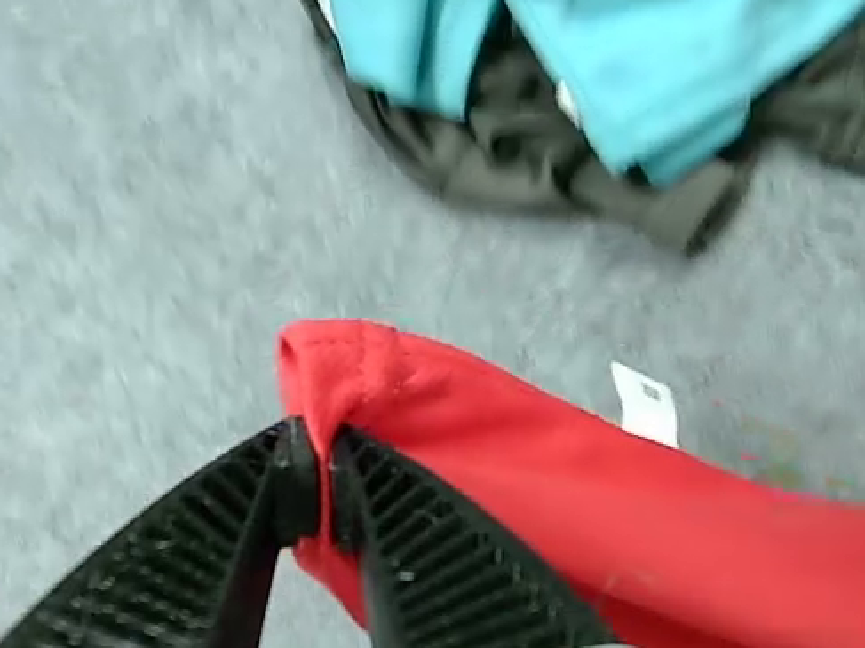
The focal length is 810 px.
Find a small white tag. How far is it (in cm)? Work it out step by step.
Pixel: (647, 403)
Edges: (623, 409), (673, 399)
Apparent size = sqrt((673 - 623)^2 + (409 - 399)^2) = 51 px
Real size: about 1.6 cm
Distance from the camera = focal length * real size / apparent size = 810 * 1.6 / 51 = 25.4 cm
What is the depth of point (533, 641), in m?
0.084
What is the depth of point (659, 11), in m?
0.262
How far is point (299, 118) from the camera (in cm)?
31.7
